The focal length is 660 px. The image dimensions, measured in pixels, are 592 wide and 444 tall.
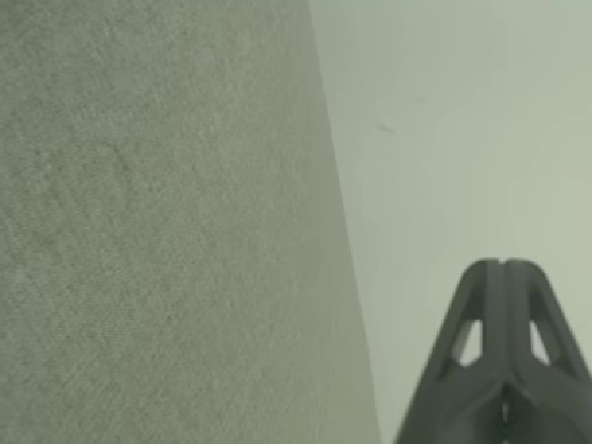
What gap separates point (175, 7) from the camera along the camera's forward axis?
25.3cm

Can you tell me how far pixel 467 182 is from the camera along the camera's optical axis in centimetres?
61.2

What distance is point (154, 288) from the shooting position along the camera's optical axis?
238 mm

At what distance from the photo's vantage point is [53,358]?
197 millimetres

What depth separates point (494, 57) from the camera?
0.553 metres

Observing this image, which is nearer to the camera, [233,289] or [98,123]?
[98,123]

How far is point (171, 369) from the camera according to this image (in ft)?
0.818

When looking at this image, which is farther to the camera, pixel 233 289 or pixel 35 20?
pixel 233 289

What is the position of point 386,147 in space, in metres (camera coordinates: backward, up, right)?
(-0.625, 0.071, 0.086)

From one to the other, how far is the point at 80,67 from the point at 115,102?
0.68 inches

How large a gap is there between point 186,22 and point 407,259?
449mm

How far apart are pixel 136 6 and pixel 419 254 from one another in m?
0.479

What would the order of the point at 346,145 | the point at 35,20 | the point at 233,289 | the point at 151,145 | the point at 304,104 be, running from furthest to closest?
the point at 346,145
the point at 304,104
the point at 233,289
the point at 151,145
the point at 35,20

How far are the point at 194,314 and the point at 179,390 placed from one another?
2.9 cm

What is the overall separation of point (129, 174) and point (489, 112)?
1.386ft

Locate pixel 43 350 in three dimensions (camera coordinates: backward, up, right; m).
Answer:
(-0.194, -0.035, -0.065)

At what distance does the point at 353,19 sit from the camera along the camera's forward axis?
1.905 ft

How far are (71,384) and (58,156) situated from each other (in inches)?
2.49

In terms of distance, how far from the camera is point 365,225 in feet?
2.180

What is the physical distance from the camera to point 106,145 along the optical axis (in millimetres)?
216

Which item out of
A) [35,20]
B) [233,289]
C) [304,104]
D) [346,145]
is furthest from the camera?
[346,145]

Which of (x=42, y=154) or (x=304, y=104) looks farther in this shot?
(x=304, y=104)

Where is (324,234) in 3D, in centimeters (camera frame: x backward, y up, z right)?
(-43.6, -0.8, 2.0)
